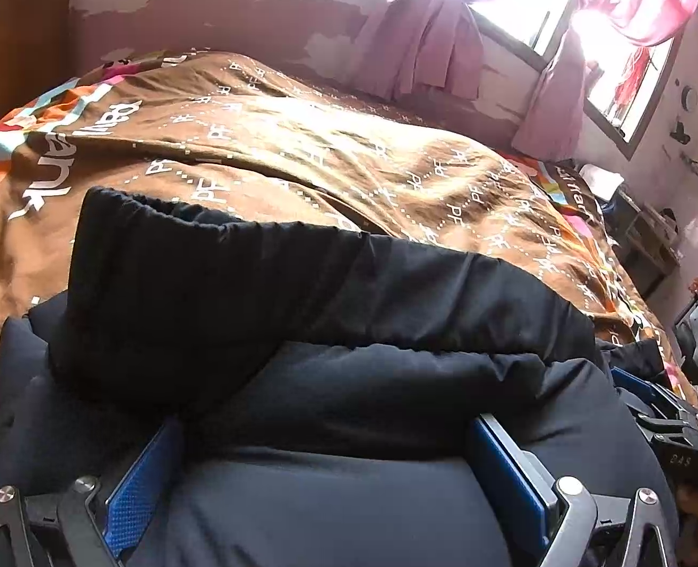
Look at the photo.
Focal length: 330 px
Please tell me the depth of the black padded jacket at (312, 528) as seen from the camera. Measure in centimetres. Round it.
Its depth is about 7 cm.

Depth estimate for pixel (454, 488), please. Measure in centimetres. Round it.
I'd say 9 cm.

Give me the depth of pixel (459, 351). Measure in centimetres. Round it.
11 cm.

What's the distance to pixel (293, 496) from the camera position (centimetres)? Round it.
Approximately 8 cm.

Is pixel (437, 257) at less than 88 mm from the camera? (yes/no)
no

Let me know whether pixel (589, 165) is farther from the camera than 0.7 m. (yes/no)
yes

